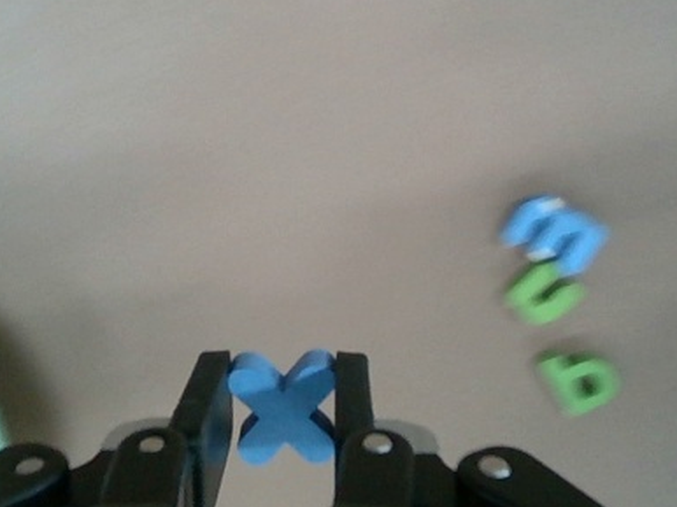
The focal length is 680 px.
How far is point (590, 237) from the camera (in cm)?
28.7
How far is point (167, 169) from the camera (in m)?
0.29
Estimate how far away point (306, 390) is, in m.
0.16
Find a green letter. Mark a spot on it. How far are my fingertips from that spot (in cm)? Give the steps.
Where the fingertips would meet: pixel (280, 417), depth ~ 16.4 cm
Green letter: pixel (584, 381), depth ~ 30.8 cm
Ahead = object depth - fingertip depth = 30.8 - 16.4 = 14.4 cm
Right of the fingertips ~ 13.0 cm
Down from the fingertips ~ 3.9 cm
Total distance = sqrt(ahead**2 + right**2 + down**2) = sqrt(14.4**2 + 13.0**2 + 3.9**2) = 19.8 cm
